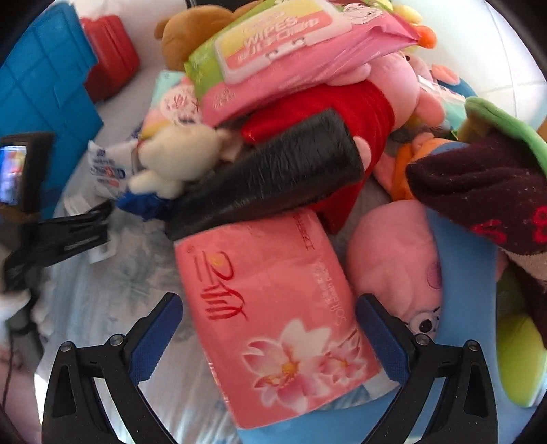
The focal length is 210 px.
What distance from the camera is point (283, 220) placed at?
11.4cm

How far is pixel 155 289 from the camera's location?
0.556 feet

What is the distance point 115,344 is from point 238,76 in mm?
159

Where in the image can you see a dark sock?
[479,184]

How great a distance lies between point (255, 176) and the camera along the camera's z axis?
0.096 m

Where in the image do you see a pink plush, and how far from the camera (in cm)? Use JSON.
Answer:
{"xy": [396, 269], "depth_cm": 9.7}

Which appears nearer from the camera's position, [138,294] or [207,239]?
[207,239]

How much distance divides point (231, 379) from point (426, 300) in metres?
0.108

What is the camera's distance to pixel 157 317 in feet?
0.275

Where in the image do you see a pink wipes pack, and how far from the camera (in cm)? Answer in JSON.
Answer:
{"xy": [283, 57], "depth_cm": 9.3}

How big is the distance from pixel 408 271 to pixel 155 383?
22.0 centimetres

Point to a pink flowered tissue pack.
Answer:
[277, 317]

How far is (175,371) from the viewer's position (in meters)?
0.143

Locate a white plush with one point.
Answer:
(178, 160)

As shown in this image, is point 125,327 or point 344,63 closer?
point 344,63

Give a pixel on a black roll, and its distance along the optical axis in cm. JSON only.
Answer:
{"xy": [273, 178], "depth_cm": 9.2}

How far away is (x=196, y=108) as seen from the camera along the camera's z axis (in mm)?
130

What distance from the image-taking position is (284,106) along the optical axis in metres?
0.112

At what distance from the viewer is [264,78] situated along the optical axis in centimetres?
10.1

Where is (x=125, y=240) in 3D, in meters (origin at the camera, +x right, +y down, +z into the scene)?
(-0.153, 0.007, 0.186)

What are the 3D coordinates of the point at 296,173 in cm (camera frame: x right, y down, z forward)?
(1.1, -2.6, 8.7)

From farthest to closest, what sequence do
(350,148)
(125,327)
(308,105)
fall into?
(125,327), (308,105), (350,148)

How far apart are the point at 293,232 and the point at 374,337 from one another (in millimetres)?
69
